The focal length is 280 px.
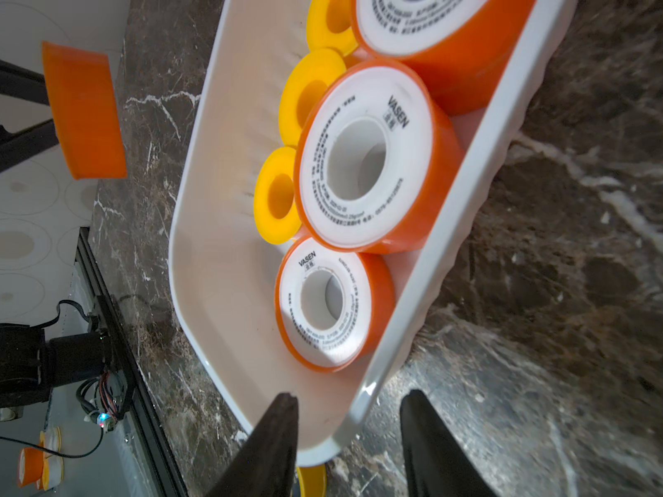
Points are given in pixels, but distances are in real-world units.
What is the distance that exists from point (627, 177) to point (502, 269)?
0.05m

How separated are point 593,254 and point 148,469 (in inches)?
19.21

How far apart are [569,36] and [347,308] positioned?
0.489ft

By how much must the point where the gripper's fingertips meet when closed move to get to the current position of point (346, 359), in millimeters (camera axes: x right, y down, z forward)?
(1, 3, 48)

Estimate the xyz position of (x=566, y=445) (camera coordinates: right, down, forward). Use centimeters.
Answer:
(9.5, 7.4, 10.7)

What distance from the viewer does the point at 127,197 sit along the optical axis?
1.475ft

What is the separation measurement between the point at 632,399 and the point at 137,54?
2.068 ft

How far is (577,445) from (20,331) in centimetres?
57.2

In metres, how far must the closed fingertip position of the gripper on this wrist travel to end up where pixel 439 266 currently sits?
0.05

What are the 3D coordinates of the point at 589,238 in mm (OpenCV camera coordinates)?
(103, -4, 104)

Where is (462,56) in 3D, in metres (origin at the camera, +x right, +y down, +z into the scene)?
(0.047, -0.064, 0.096)

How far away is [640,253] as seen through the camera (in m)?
0.10

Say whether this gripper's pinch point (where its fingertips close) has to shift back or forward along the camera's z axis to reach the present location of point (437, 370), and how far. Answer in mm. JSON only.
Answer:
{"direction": "forward", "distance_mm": 45}

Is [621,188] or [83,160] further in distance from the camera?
[83,160]

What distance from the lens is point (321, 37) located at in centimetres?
16.2

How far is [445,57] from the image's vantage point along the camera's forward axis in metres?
0.10

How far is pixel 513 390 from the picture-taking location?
119 millimetres

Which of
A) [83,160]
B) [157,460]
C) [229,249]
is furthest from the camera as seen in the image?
[157,460]

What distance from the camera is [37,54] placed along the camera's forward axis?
0.48m

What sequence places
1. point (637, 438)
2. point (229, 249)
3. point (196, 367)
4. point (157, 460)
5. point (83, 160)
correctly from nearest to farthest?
point (637, 438) → point (83, 160) → point (229, 249) → point (196, 367) → point (157, 460)

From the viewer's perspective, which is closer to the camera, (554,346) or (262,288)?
(554,346)

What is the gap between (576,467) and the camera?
10.4 cm

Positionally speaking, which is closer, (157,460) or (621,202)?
(621,202)

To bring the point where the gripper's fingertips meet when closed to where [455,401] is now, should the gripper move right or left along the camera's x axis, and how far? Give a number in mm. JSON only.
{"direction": "right", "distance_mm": 55}

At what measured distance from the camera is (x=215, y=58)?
16.4 centimetres

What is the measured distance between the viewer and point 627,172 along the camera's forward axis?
9.7 centimetres

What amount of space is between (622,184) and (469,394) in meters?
0.10
